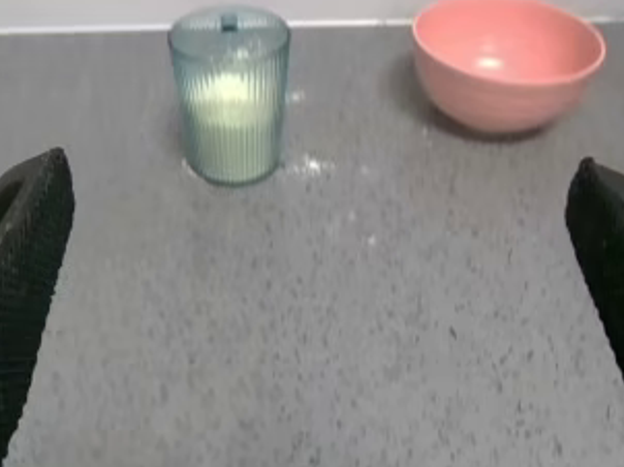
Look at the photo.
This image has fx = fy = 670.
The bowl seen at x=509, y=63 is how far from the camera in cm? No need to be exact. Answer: Close to 57 cm.
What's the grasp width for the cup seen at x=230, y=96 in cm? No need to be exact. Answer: I'd estimate 7 cm.
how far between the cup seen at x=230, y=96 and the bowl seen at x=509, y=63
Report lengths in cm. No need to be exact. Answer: Approximately 27 cm.
